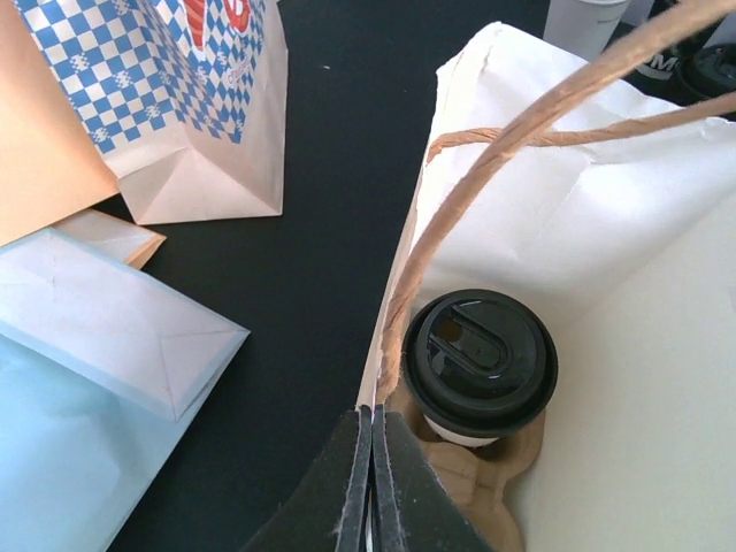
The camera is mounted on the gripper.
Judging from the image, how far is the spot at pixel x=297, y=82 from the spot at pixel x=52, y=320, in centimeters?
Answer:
39.5 centimeters
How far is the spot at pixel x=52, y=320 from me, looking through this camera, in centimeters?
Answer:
33.4 centimeters
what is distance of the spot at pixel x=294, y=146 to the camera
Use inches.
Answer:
20.3 inches
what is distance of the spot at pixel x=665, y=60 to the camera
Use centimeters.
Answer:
52.1 centimeters
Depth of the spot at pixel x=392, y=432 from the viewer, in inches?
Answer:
3.1 inches
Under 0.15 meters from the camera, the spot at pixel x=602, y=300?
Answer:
no
